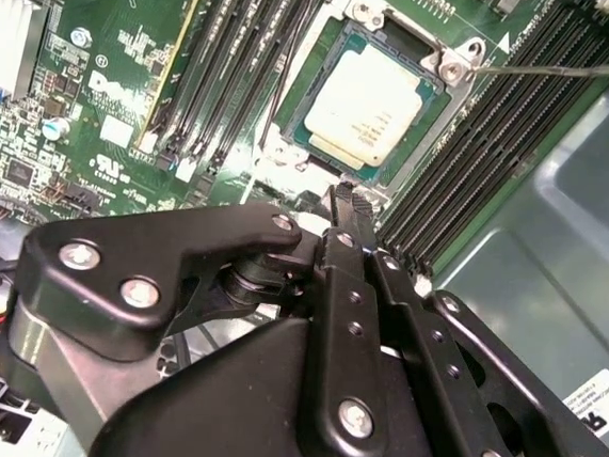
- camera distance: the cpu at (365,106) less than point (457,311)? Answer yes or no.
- No.
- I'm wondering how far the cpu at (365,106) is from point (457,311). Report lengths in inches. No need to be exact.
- About 4 inches apart.
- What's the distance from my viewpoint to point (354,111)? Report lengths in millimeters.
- About 189 millimeters.
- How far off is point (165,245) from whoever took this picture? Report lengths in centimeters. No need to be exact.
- I'd say 9 centimeters.
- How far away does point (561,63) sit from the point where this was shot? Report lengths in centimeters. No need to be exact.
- The camera is 18 centimeters from point (561,63).
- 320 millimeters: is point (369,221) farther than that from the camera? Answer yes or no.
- No.
